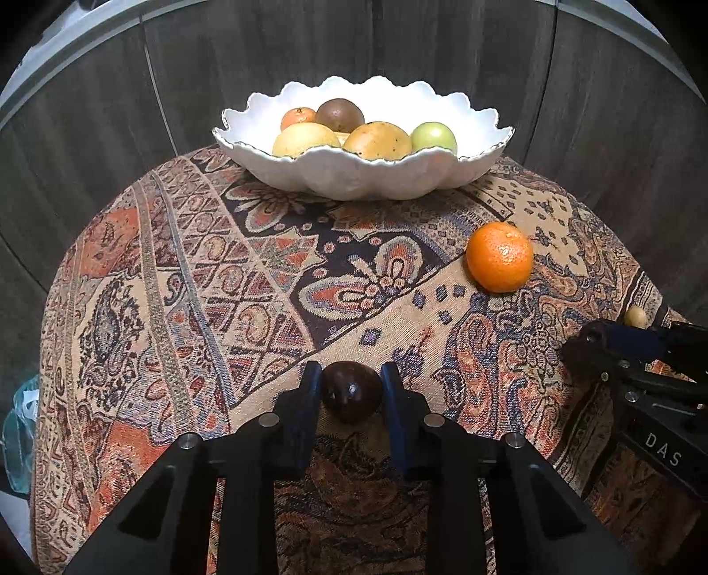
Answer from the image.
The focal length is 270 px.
the surface at column 293, row 287 depth:
6.4 in
the surface at column 293, row 287–the surface at column 389, row 499 distance:
5.0 in
viewer distance to the surface at column 255, row 200:
8.7 in
